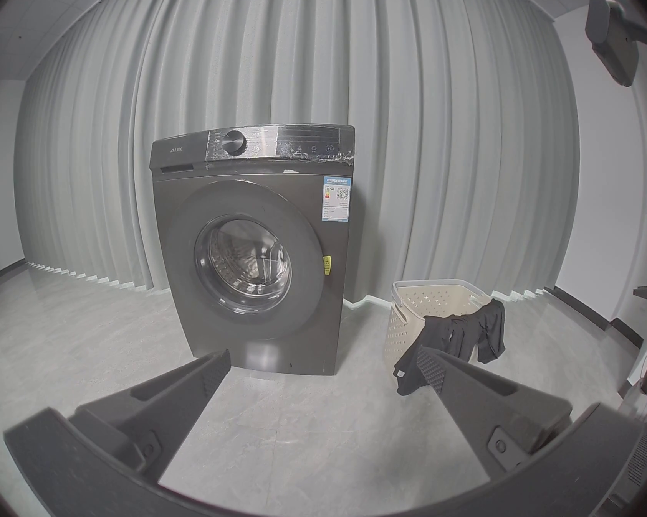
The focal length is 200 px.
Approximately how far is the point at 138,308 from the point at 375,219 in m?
1.55

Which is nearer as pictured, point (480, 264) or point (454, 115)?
point (454, 115)

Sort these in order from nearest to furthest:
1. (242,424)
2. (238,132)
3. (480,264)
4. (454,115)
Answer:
(238,132) → (242,424) → (454,115) → (480,264)

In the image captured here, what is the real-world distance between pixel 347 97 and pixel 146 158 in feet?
3.99

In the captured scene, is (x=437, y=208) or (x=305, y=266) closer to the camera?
(x=305, y=266)

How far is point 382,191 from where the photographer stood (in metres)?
1.06

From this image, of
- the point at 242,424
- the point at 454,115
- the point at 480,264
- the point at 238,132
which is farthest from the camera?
the point at 480,264

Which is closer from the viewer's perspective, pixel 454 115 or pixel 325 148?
pixel 325 148

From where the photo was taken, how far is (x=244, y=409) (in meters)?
0.55

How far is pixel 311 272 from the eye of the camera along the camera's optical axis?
50.7 centimetres

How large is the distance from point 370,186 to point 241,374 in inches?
40.57

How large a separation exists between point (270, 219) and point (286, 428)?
0.64 metres

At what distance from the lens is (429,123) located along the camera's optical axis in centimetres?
88.5

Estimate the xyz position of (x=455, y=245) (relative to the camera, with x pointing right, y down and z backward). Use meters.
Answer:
(0.813, -0.076, -1.096)

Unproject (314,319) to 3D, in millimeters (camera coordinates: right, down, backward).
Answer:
(-27, 188, -604)

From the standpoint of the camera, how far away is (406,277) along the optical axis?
121.8 cm

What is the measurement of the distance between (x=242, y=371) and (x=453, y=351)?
0.77m

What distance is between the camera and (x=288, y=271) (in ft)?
1.79

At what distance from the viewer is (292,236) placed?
1.579 ft

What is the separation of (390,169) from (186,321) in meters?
1.19

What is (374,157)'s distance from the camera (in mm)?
915

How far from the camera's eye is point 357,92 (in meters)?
0.83

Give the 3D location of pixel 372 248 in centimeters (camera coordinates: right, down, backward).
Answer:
(28.2, -5.7, -112.7)
